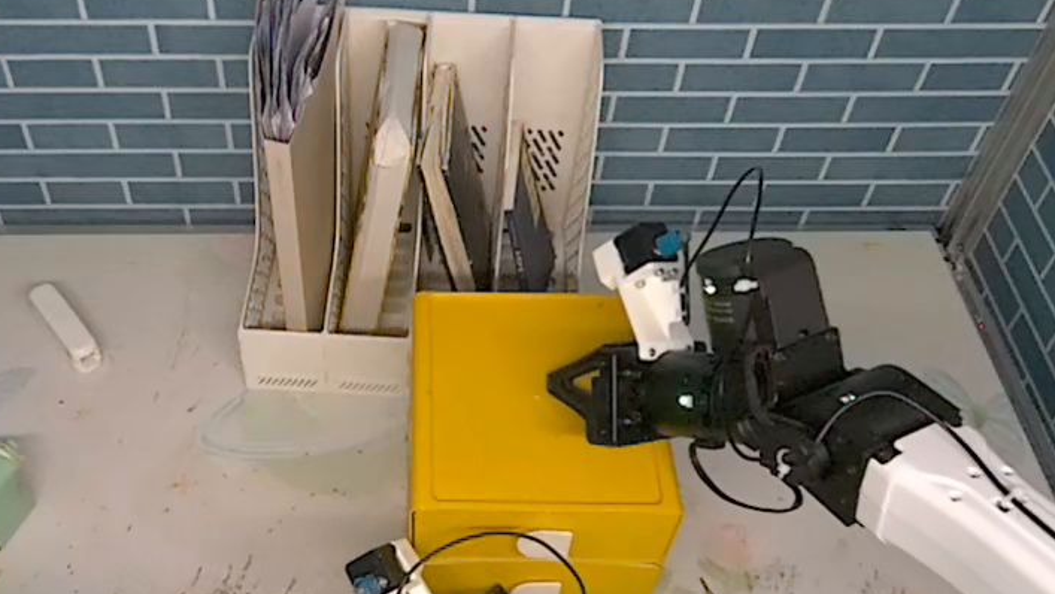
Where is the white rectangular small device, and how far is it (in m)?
(82, 351), 1.094 m
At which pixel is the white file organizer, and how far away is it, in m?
(400, 157), 0.940 m
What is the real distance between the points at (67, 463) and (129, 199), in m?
0.342
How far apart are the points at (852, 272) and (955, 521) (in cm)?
75.3
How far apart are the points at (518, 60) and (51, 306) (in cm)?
53.4
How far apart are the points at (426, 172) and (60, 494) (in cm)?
45.0
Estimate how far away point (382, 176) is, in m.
0.947
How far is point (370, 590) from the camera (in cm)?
73.1
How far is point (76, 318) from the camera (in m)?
1.114
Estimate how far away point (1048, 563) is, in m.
0.504
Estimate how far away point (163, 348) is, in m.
1.130
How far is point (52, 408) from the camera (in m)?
1.084
